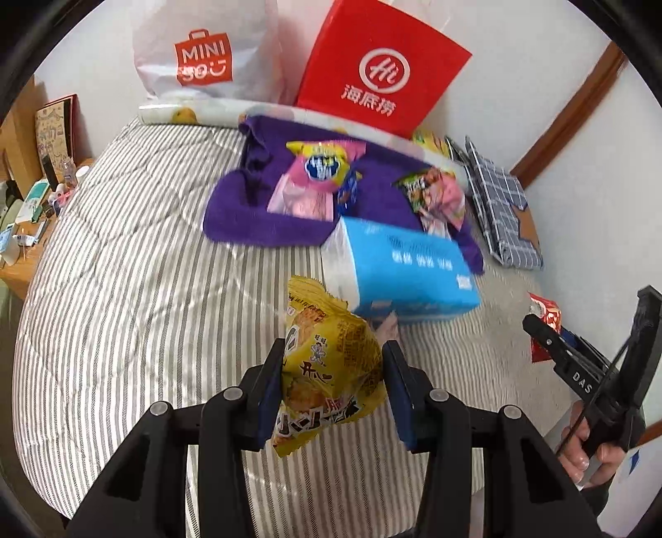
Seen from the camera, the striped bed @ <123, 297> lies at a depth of 0.165 m.
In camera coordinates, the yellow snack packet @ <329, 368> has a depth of 0.095 m.
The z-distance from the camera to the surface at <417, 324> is 0.272 m.
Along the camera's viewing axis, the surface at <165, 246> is 0.203 m out.
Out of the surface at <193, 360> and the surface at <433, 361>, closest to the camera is the surface at <193, 360>.
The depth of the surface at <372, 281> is 0.198 m.
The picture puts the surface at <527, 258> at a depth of 0.445 m.
